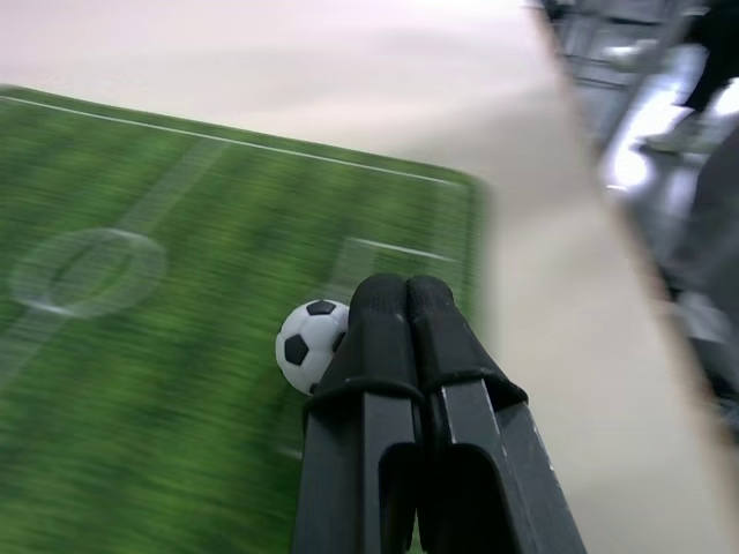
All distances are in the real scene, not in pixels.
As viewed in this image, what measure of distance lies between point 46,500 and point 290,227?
0.105 metres

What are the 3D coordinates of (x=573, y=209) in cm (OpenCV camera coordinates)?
(8.5, -2.9, 18.9)

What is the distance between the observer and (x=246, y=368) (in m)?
0.121

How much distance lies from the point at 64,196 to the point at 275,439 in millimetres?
137

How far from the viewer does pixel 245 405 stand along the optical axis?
0.113 meters

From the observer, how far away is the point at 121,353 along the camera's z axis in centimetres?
12.3

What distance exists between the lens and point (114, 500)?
9.5 cm

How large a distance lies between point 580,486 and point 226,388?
0.088 metres

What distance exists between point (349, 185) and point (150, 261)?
83 mm

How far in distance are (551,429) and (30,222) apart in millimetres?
184

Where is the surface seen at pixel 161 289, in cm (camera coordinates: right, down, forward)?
(-6.5, 0.3, 14.1)

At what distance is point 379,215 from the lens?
0.177m

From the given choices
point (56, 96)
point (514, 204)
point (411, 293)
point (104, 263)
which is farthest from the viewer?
point (56, 96)

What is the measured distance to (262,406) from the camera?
4.45 inches

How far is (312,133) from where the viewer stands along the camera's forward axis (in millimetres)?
226

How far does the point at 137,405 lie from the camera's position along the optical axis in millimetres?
112

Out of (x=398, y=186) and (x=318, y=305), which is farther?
(x=398, y=186)

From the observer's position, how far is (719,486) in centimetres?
10.6

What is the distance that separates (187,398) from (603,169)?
20.7 cm

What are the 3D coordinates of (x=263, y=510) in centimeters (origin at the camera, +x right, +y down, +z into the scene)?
(-2.2, 4.9, 9.6)

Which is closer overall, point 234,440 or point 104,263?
point 234,440

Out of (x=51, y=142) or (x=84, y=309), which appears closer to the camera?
(x=84, y=309)

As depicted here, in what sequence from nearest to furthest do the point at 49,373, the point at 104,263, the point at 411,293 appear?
the point at 411,293 → the point at 49,373 → the point at 104,263
